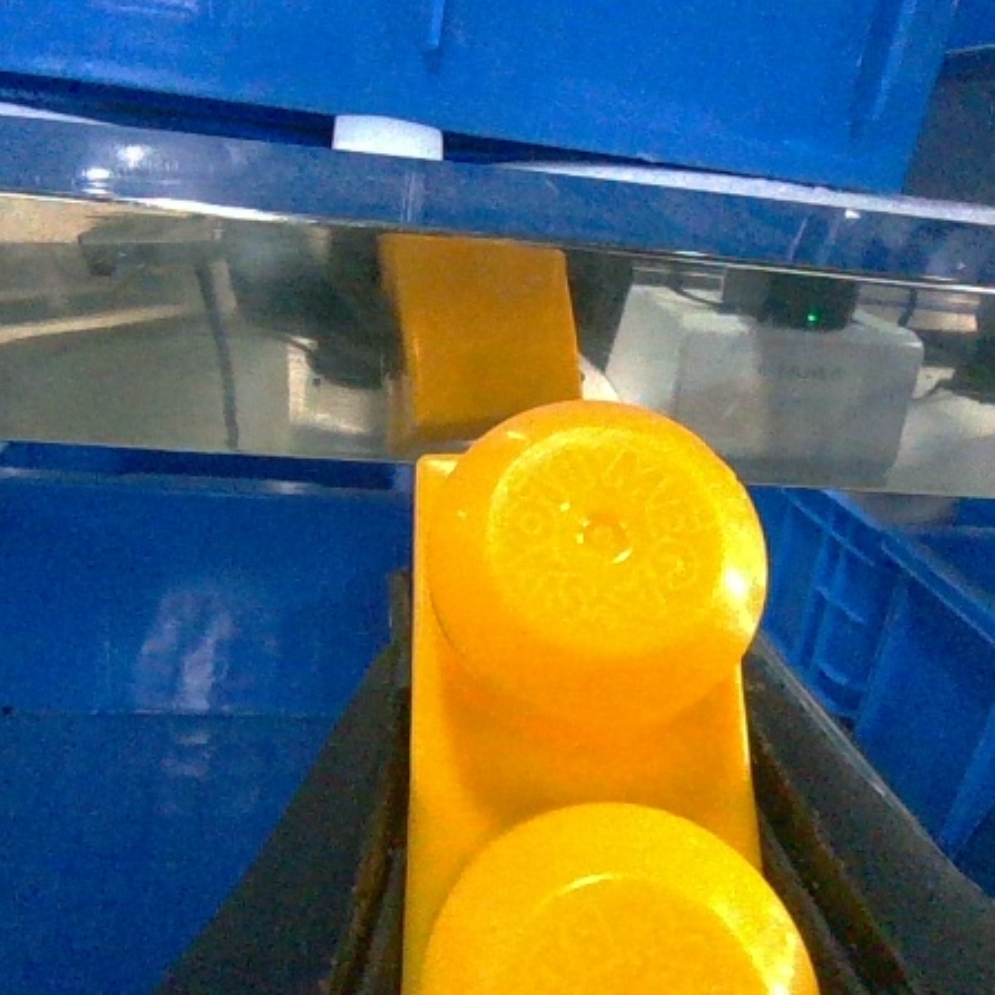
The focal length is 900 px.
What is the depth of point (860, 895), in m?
0.063
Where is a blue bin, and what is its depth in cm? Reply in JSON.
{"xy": [41, 706], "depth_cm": 58.9}
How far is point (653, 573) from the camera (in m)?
0.068
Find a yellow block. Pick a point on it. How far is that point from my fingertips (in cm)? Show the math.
Where the fingertips would meet: at (550, 680), depth ≈ 10.0 cm
Yellow block: at (590, 550), depth ≈ 6.8 cm
Ahead = object depth - fingertip depth = 6.8 - 10.0 = -3.2 cm
Right of the fingertips ≈ 0.0 cm
Down from the fingertips ≈ -1.7 cm
Straight-line distance = √(ahead² + right² + down²) = √((-3.2)² + 0.0² + (-1.7)²) = 3.6 cm
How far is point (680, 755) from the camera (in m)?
0.072
